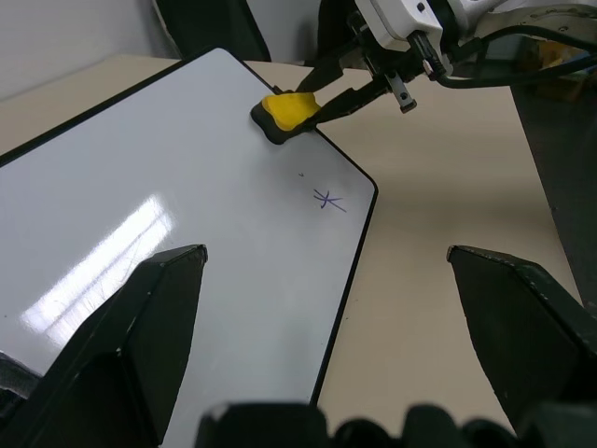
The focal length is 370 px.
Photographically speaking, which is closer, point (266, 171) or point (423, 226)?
point (266, 171)

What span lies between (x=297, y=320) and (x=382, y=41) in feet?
0.582

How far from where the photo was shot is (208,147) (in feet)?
0.824

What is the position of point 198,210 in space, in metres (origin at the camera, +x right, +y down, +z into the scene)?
(-0.061, -0.009, 0.221)

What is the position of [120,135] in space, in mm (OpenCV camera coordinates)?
(-104, -53, 212)

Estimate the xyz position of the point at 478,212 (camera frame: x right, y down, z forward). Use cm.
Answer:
(16.3, -1.3, 33.5)

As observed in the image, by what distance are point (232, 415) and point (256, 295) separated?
0.169m

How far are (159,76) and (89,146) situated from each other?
87mm

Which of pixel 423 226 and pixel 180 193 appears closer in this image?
pixel 180 193

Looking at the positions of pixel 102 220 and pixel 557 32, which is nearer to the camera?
pixel 102 220

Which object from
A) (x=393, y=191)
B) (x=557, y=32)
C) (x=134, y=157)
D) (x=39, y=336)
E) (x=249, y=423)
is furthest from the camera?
(x=393, y=191)

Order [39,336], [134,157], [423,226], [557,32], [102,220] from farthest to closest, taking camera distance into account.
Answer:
[423,226]
[557,32]
[134,157]
[102,220]
[39,336]

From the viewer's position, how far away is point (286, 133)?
29.8cm

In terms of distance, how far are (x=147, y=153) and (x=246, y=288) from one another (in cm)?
10.0

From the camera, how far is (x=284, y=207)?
0.268 m

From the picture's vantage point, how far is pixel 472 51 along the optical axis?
0.872 ft

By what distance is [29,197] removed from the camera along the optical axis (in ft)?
0.543

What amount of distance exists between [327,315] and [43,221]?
167 mm

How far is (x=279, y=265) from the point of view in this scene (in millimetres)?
238

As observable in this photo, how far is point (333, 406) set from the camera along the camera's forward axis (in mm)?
210

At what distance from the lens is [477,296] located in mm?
90

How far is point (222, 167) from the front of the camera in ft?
0.820

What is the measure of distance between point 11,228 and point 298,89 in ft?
0.789
